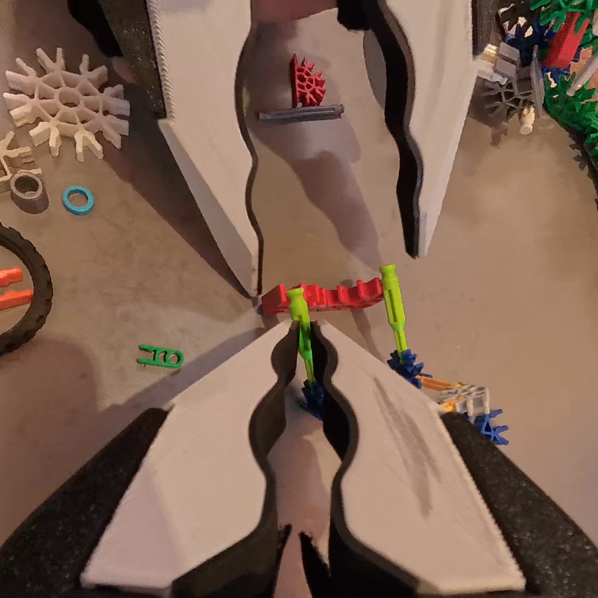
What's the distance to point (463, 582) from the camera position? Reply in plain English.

The depth of point (463, 582) is 5.7 centimeters.

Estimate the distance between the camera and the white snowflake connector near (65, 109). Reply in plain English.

Along the camera's viewing axis, the white snowflake connector near (65, 109) is 16.7 centimeters out.

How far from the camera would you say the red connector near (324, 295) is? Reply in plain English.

The red connector near (324, 295) lies at roughly 17.1 centimeters from the camera.

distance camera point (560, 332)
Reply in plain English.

The camera is separated from point (560, 332) by 22.6 centimeters.

